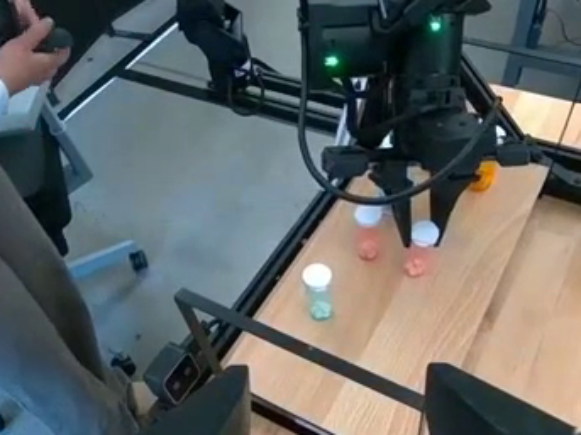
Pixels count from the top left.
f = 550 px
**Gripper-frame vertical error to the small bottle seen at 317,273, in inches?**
4.0 down

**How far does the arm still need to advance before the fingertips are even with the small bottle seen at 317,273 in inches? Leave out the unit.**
15.0

